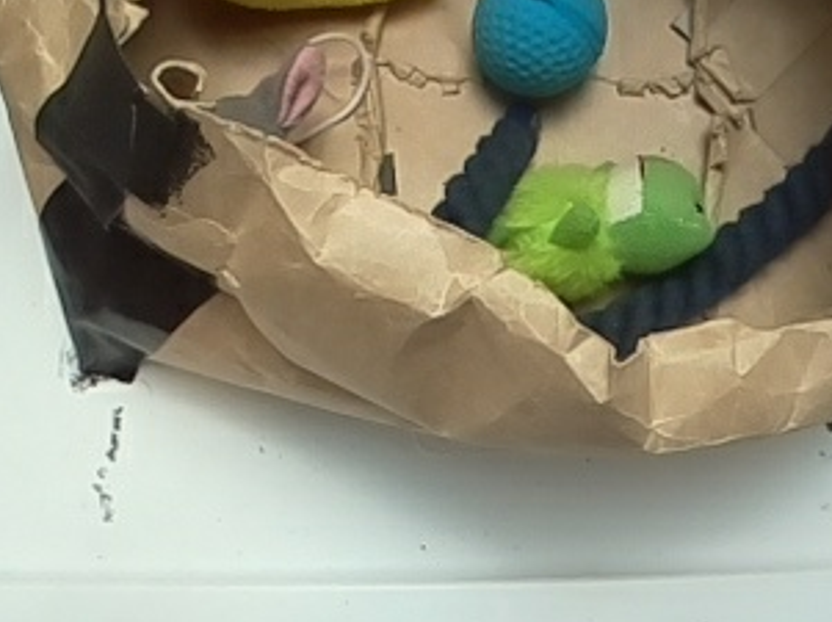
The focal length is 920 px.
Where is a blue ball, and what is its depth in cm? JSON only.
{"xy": [537, 23], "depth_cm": 26.5}
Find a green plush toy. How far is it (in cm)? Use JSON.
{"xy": [601, 230], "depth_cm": 26.3}
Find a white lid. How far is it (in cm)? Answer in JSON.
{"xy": [449, 554], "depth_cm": 28.5}
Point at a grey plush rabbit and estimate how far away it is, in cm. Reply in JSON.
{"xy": [277, 95], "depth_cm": 28.5}
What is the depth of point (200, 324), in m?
0.251
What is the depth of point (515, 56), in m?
0.270
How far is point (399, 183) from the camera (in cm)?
29.5
